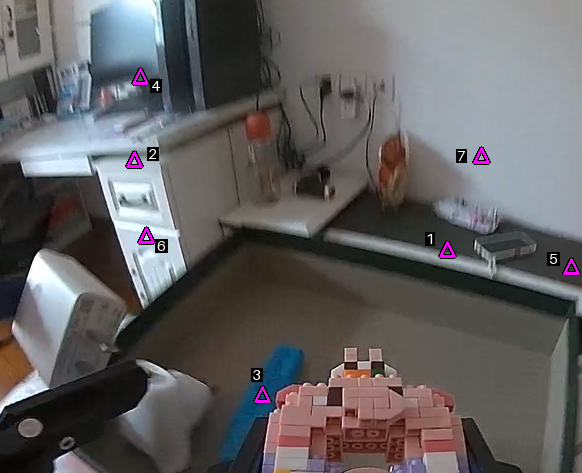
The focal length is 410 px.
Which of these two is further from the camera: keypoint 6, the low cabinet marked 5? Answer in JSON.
{"estimate": "keypoint 6"}
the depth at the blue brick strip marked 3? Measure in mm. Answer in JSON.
{"estimate_mm": 247}
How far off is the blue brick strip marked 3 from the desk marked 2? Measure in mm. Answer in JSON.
{"estimate_mm": 881}
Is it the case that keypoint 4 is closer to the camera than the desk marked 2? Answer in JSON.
{"estimate": false}
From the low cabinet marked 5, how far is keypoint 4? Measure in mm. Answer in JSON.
{"estimate_mm": 1508}
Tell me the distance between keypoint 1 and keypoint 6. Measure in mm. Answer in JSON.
{"estimate_mm": 801}
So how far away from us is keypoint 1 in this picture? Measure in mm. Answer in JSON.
{"estimate_mm": 975}
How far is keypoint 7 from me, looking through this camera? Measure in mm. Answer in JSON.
{"estimate_mm": 1071}
